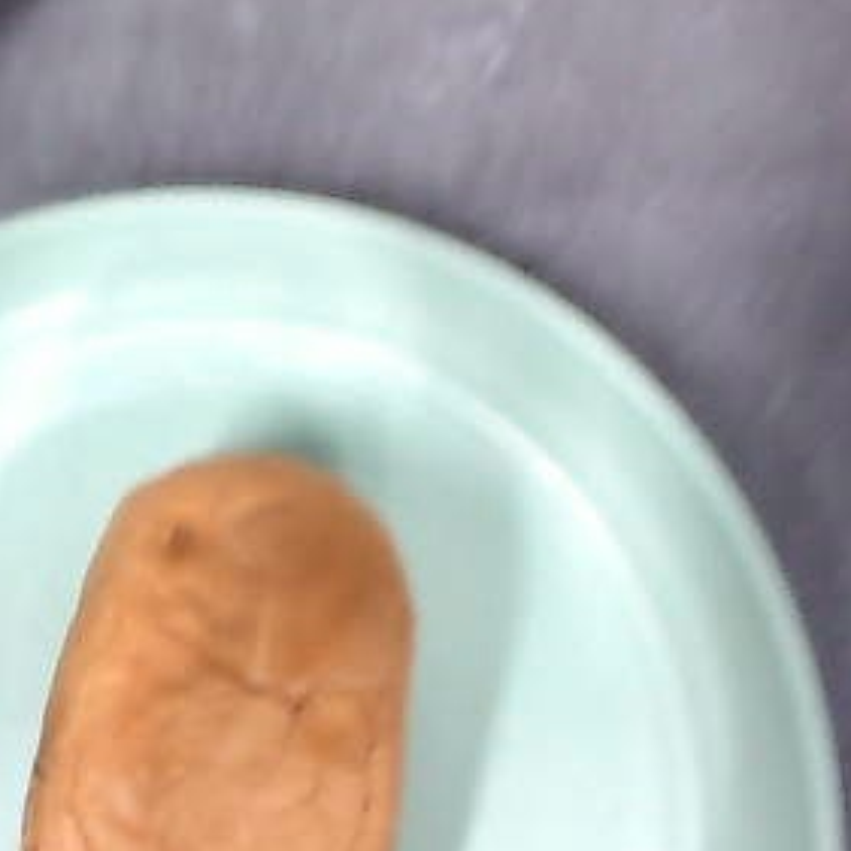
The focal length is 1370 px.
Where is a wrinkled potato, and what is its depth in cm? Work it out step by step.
Position in the image: (216, 785)
Opposite edges: (46, 721), (402, 753)
Size in pixels = √((402 - 46)² + (753 - 721)²) = 357 px
Real size ≈ 4.8 cm
Depth = focal length · real size / size in pixels = 1370 · 4.8 / 357 = 18.4 cm
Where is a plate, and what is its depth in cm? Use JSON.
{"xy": [619, 822], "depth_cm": 22.6}
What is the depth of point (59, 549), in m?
0.236
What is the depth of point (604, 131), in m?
0.266
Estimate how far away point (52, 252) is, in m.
0.233
